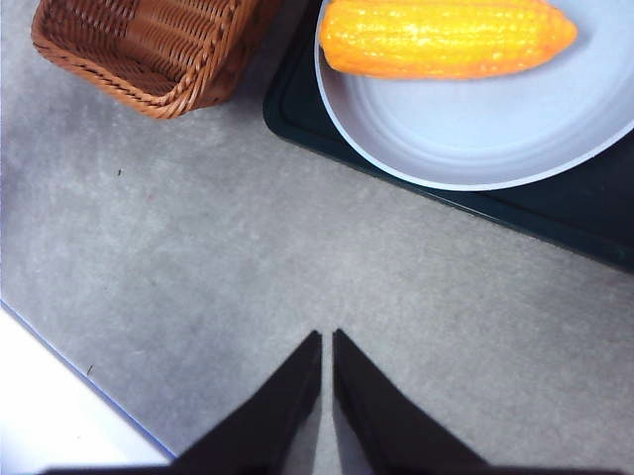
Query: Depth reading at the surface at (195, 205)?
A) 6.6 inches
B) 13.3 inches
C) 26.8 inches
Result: B
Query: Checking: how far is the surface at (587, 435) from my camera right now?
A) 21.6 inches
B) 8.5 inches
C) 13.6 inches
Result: B
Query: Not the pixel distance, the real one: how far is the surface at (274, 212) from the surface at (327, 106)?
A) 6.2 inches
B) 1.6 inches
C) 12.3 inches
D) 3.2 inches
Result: D
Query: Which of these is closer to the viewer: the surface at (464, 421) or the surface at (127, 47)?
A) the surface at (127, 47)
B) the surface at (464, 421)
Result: B
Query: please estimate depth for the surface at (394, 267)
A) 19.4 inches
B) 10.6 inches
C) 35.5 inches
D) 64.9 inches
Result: B
